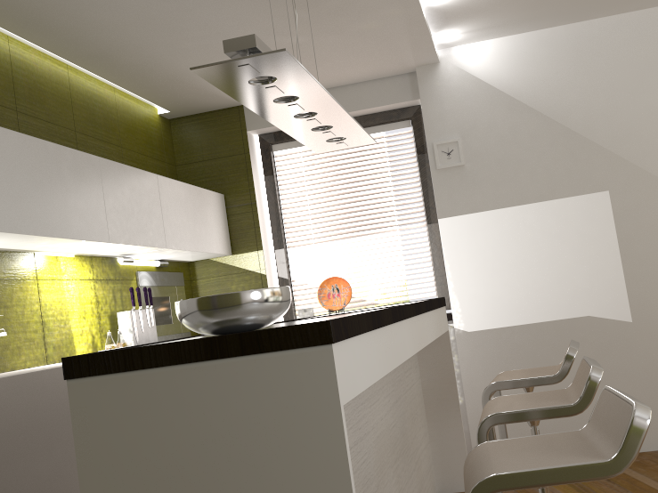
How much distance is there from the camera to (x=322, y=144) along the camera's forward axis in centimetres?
401

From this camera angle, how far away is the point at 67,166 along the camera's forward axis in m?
3.66

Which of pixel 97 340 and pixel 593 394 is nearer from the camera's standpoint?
pixel 593 394

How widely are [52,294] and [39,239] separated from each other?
59 cm

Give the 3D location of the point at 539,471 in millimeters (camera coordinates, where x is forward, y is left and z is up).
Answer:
(1719, -465, -498)

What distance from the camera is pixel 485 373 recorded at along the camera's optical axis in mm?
5045

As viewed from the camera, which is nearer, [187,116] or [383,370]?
[383,370]

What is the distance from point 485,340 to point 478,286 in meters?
0.35

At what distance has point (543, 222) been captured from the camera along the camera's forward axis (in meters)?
5.01

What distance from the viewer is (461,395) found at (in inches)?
204

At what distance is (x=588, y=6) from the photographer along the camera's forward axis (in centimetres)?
475

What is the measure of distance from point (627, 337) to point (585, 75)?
1.69m

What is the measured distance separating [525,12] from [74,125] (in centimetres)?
270

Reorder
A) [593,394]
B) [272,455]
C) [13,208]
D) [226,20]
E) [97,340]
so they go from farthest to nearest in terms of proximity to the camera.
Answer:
[97,340] > [226,20] > [13,208] > [593,394] > [272,455]

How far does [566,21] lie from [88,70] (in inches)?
115

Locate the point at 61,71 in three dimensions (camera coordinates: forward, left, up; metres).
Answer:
(4.41, 1.45, 0.95)

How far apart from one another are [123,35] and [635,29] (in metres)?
3.11

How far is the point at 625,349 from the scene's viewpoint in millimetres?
4854

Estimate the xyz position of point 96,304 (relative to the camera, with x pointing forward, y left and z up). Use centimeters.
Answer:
(437, 126, -32)

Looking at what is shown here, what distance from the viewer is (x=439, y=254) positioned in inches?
213

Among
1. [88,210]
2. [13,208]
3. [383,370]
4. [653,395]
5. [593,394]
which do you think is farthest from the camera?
[653,395]

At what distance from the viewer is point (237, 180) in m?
5.61

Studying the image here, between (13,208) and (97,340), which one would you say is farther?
(97,340)
